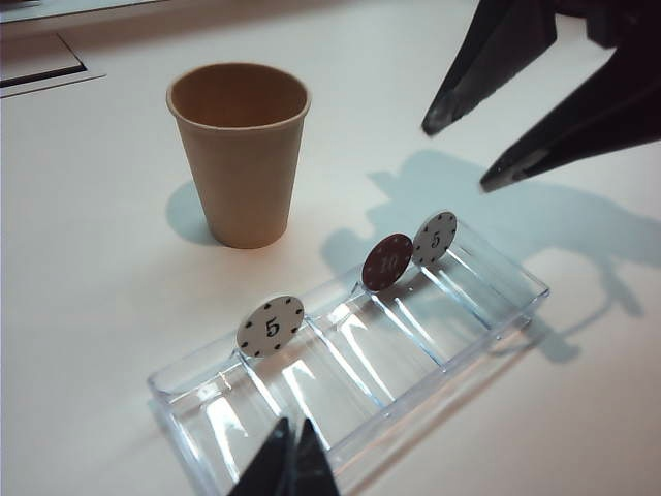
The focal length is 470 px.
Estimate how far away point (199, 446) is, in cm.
20.9
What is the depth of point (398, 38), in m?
0.560
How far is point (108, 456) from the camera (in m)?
0.203
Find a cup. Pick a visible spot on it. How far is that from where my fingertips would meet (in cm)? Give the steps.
Where the fingertips would meet: pixel (293, 437), depth: about 9.5 cm
Cup: pixel (240, 113), depth: about 28.7 cm
Forward = object depth - fingertip depth = 28.7 - 9.5 = 19.2 cm
Right of the fingertips: about -5.1 cm
Down from the fingertips: about -12.1 cm
Straight-line distance = sqrt(forward^2 + right^2 + down^2) = sqrt(19.2^2 + (-5.1)^2 + (-12.1)^2) = 23.3 cm
